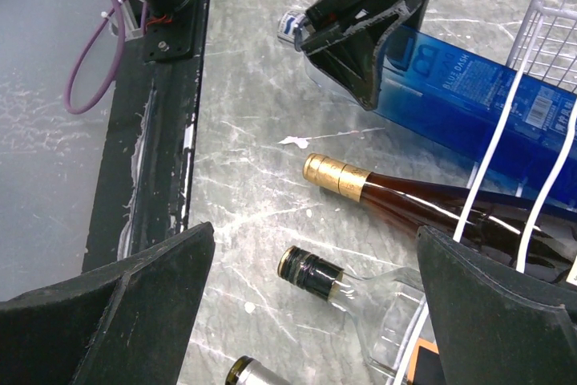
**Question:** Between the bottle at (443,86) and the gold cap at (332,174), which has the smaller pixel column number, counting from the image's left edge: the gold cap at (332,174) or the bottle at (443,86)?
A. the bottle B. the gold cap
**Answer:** B. the gold cap

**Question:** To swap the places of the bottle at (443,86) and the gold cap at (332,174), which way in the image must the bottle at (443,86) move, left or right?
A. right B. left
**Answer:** B. left

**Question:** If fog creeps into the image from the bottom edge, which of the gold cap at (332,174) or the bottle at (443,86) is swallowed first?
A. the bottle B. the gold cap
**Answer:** B. the gold cap

